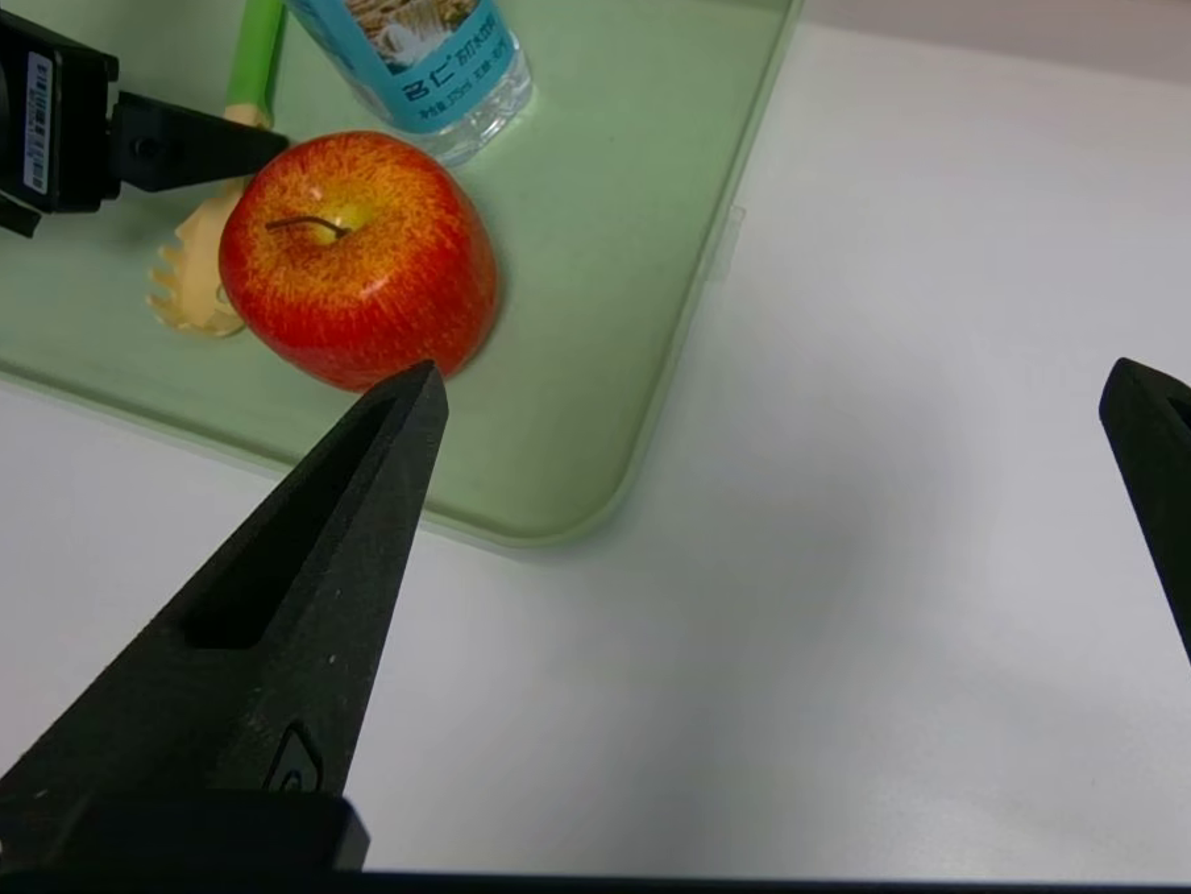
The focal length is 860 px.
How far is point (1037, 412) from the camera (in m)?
0.273
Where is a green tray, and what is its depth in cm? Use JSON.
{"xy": [652, 21], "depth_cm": 33.7}
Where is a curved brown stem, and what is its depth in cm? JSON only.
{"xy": [306, 219], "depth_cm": 24.3}
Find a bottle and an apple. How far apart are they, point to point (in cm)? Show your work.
Bottle: pixel (394, 8), depth ~ 25.8 cm
Apple: pixel (359, 265), depth ~ 24.1 cm
Difference in the image plane ~ 8.2 cm
Depth difference = 25.8 - 24.1 = 1.7 cm
Distance = sqrt(difference in the image plane**2 + depth difference**2) = sqrt(8.2**2 + 1.7**2) = 8.4 cm
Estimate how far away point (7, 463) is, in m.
0.319
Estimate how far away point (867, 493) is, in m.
0.273
